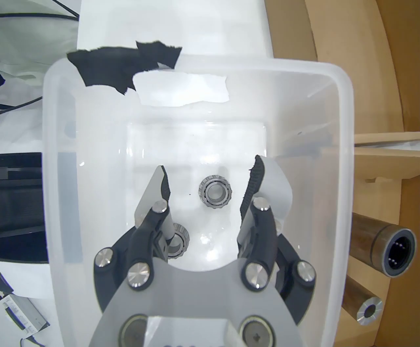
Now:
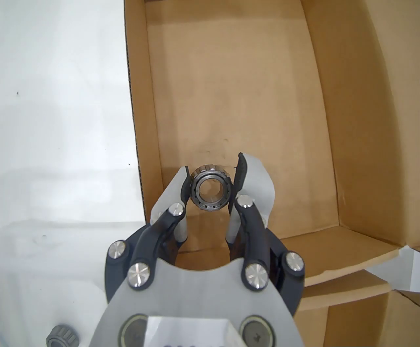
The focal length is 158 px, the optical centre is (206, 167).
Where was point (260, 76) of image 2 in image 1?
[345, 11]
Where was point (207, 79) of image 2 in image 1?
[308, 5]
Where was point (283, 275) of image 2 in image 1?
on the gripper
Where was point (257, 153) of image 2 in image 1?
[349, 67]
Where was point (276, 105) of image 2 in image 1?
[358, 34]
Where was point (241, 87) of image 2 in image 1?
[333, 16]
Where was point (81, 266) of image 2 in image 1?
[199, 158]
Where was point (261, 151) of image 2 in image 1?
[351, 66]
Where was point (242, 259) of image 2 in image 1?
on the gripper
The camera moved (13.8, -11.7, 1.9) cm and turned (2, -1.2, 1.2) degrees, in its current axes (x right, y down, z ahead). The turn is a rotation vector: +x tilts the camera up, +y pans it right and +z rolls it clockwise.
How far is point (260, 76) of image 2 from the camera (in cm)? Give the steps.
Match in image 1: (345, 11)
Lens distortion: too large to triangulate
Depth by eye ≈ 17.7 cm
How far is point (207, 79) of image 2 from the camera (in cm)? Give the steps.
Match in image 1: (308, 5)
Lens distortion: too large to triangulate
Depth by eye ≈ 17.6 cm
